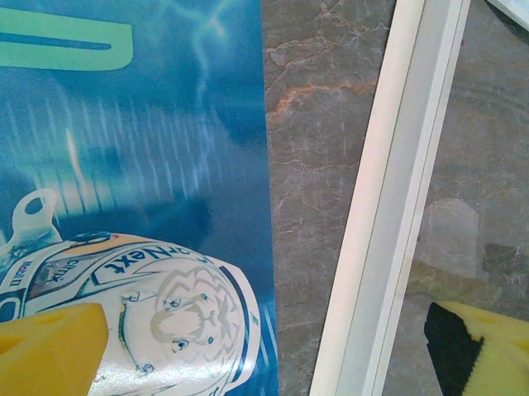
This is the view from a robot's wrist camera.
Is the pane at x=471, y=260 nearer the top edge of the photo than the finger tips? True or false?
true

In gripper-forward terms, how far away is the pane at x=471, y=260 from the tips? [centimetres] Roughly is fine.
18

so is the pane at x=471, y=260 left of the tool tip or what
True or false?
false

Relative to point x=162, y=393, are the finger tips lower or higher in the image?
higher

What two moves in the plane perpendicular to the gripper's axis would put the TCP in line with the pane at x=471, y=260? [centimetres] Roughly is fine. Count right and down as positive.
19, 11

